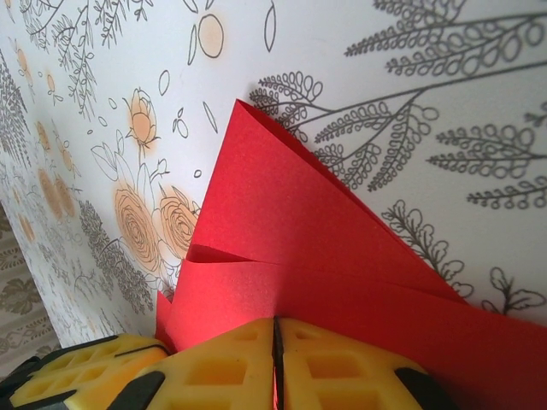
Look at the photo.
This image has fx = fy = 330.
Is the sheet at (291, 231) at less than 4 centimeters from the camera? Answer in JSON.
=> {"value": false}
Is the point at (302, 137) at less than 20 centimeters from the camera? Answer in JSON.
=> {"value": true}
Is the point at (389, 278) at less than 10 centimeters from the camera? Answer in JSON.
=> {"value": true}
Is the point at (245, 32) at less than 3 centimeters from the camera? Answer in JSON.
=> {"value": false}
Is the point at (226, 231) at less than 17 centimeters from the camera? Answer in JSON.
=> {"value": true}
